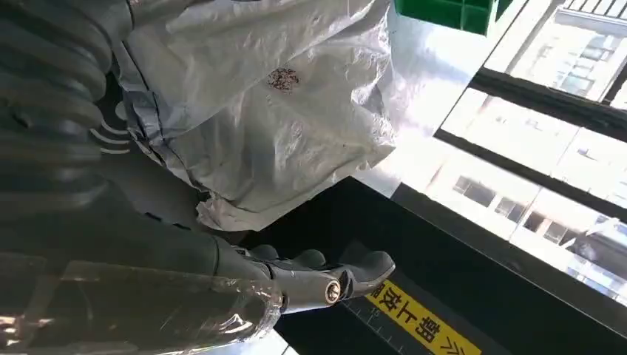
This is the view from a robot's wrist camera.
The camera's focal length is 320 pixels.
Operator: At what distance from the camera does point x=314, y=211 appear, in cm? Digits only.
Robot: 26.1
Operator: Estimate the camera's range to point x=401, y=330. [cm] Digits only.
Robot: 20.3
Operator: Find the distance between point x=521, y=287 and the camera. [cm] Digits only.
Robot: 19.3
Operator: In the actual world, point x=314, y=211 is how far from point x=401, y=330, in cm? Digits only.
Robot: 10.6
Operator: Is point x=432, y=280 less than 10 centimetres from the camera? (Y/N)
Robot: N
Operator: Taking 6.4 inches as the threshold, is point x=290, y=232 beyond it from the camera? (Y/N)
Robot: Y
